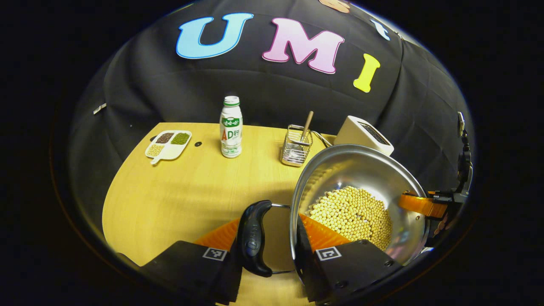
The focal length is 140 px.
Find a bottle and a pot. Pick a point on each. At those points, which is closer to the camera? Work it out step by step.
Bottle: at (231, 128), depth ≈ 34.3 cm
Pot: at (361, 179), depth ≈ 21.7 cm
Compare the depths: 21.7 < 34.3
Answer: pot
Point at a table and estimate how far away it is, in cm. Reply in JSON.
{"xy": [179, 191], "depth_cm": 28.5}
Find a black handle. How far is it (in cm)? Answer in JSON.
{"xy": [254, 238], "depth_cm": 8.6}
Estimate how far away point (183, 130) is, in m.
0.453
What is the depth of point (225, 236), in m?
0.085
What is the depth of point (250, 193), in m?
0.331
